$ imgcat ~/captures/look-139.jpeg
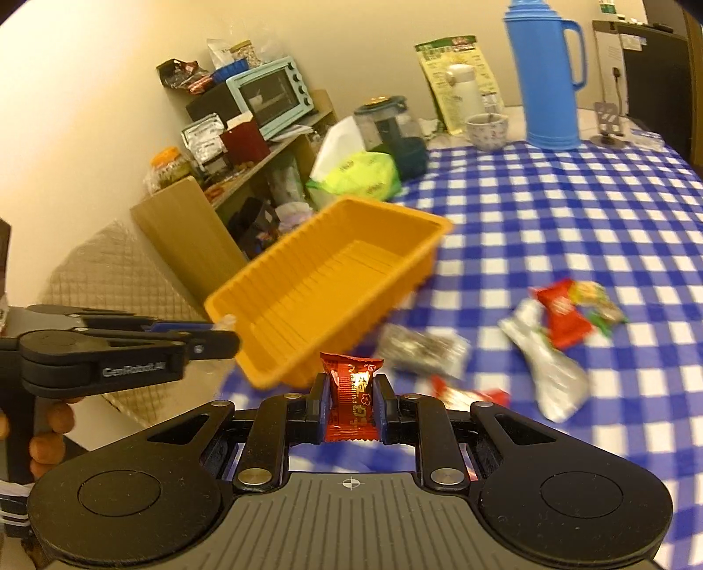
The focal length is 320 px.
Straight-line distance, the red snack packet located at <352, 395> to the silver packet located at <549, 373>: 19.8 cm.
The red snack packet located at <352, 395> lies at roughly 13.6 cm from the camera.
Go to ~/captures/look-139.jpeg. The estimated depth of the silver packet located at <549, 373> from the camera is 23.8 cm.
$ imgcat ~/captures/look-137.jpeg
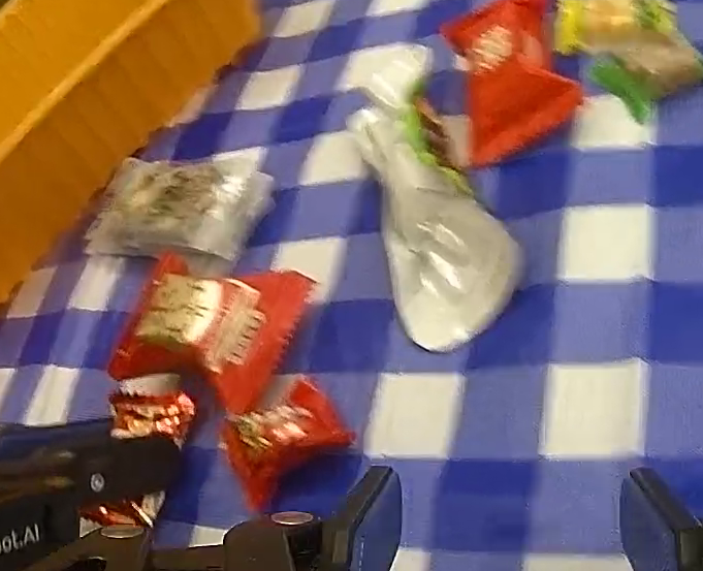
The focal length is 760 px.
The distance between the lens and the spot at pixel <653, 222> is 22.2 cm.
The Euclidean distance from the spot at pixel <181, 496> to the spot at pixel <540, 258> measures 14.0 cm.
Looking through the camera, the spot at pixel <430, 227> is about 24.2 cm away.
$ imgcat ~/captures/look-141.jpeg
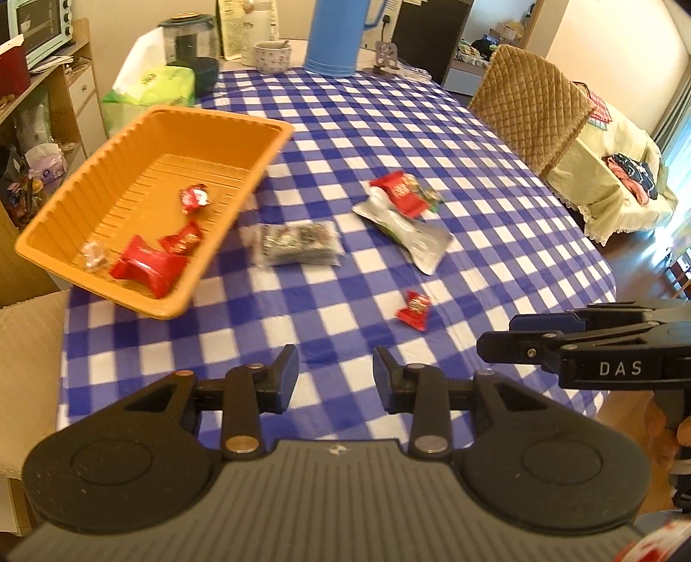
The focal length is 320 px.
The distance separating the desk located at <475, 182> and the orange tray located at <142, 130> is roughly 49.8 cm.
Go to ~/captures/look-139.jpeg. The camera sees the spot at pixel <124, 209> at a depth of 89.9 cm.
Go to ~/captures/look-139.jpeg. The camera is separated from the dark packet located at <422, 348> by 30.2 cm.
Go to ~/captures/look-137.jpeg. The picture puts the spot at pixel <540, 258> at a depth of 23.3 cm.
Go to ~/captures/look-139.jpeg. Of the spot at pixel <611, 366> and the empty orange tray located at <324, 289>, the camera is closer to the spot at pixel <611, 366>.
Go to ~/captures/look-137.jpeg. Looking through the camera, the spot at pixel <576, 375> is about 20.6 cm away.
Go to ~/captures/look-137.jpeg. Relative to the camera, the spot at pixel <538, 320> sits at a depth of 22.1 cm.
